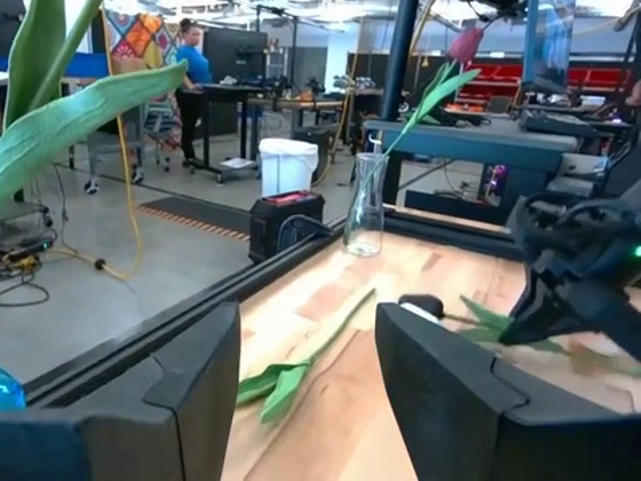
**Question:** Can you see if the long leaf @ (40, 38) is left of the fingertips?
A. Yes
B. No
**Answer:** A.

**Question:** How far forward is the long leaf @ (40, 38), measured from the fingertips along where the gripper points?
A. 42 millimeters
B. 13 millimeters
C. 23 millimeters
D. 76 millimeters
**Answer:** D.

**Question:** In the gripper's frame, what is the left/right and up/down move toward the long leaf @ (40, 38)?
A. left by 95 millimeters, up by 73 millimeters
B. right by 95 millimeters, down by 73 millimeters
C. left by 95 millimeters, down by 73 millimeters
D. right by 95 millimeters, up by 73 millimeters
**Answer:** A.

